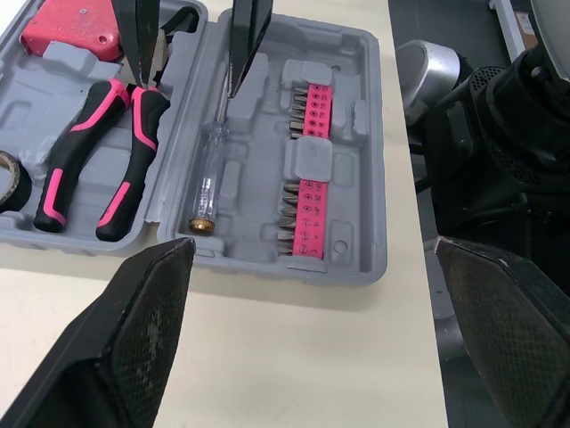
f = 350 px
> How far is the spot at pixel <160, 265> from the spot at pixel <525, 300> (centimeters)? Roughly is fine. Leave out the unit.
7
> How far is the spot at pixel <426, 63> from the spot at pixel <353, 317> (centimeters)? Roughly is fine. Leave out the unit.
30
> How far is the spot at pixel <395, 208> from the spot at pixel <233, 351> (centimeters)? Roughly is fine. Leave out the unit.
13
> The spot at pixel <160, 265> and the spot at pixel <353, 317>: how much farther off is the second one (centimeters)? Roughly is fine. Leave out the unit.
11
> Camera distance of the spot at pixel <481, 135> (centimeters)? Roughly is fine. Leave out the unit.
27
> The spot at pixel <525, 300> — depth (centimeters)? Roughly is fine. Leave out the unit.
6
